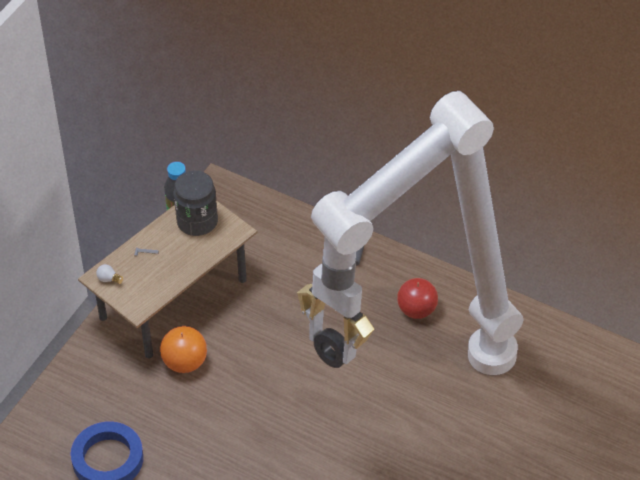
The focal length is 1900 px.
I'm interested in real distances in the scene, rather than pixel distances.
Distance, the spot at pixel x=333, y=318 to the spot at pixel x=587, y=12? Straight line: 5.4 feet.
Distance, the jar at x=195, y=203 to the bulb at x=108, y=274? Straight line: 0.6 feet.
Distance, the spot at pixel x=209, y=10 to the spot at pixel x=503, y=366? Straight line: 5.8 feet.
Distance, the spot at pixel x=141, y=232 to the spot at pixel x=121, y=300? Straight line: 0.5 feet.
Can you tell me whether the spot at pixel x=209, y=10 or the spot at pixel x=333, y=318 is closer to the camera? The spot at pixel x=333, y=318, I think.
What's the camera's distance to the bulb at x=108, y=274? Its depth is about 10.2 feet.
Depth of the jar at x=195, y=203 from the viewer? Somewhere near 10.3 feet.
